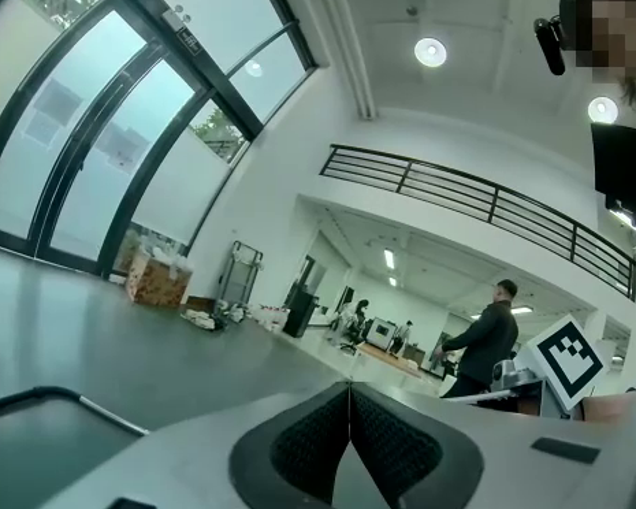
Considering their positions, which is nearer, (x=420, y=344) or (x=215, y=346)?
(x=215, y=346)

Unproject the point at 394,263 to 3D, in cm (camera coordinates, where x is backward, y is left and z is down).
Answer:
(-499.6, -192.7, 19.9)

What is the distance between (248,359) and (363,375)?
187.8cm

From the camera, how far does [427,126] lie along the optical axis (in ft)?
11.84

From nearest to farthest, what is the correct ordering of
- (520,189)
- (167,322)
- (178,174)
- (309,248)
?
(167,322) → (178,174) → (520,189) → (309,248)

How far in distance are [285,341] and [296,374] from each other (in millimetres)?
1087

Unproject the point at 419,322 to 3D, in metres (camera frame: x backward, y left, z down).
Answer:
(-6.771, -3.714, 2.458)

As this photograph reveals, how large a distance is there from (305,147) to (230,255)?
7.427 feet

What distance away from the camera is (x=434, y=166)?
126.25 inches

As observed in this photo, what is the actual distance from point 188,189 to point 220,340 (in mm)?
1905

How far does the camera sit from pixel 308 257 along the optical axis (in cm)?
556.9

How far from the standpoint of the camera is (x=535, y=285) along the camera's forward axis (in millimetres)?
2520

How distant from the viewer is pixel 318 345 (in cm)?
478.0

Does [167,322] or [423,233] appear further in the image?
[423,233]

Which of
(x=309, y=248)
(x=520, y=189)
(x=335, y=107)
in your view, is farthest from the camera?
(x=309, y=248)

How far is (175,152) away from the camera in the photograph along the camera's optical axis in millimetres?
2180

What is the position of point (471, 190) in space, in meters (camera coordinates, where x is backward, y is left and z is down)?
(-2.904, -2.516, -1.156)

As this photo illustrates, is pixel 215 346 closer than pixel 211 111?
Yes

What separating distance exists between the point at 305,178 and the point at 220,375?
11.453 feet

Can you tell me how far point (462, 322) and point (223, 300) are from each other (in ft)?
25.93

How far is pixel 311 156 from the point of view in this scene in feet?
12.54

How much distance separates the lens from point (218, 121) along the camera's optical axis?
2.48 meters

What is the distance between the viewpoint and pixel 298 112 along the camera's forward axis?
315.6 centimetres
